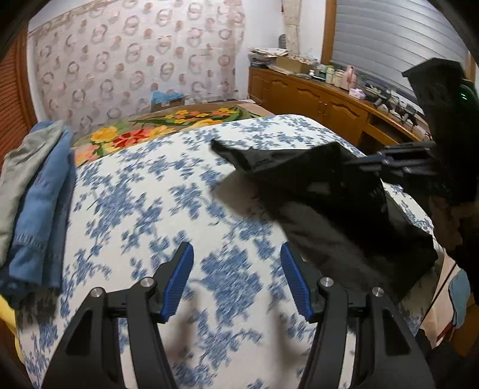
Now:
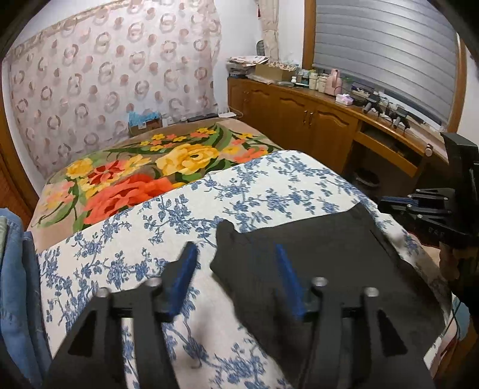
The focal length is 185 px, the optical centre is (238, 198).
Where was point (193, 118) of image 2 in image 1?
[214, 102]
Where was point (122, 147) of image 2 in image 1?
[147, 118]
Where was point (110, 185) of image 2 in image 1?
hidden
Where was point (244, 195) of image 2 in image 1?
[261, 132]
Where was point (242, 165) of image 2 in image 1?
[260, 118]
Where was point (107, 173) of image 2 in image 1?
[132, 138]
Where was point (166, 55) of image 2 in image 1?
[192, 41]
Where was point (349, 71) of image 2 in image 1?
[364, 69]
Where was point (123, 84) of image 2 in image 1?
[149, 64]
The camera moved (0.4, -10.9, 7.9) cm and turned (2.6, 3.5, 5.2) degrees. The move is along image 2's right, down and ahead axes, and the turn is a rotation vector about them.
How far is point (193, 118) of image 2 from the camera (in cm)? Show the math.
In image 1: (214, 102)
Lens distortion: too large to triangulate
Depth ~ 174.2 cm
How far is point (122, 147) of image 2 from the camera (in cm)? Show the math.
In image 1: (147, 118)
Lens distortion: too large to triangulate
Depth ~ 96.3 cm
